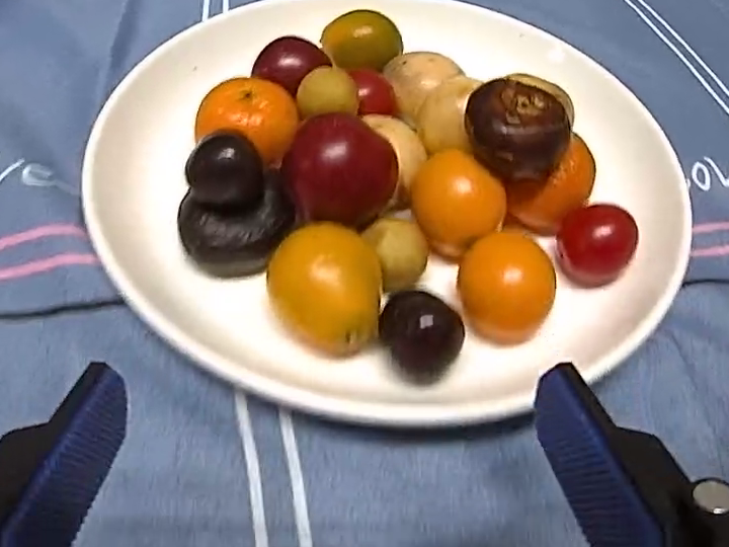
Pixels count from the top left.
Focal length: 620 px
**Question:** If this photo were flipped left-to-right, would the red fruit seen at (341, 169) be to the left or right of the small orange fruit seen at (505, 275)?
**Answer:** Right

**Question:** If the camera rolled a half turn around its lens axis, which side of the image would the small orange fruit seen at (505, 275) be on, right or left?
**Answer:** Left

**Question:** Does a band rising from the image's bottom edge touch the small orange fruit seen at (505, 275) before it touches the red fruit seen at (341, 169)?
**Answer:** Yes

**Question:** Suppose you stand behind the camera facing the same way. Which shoulder, left or right, is the white plate seen at (224, 325) farther from?
**Answer:** Right

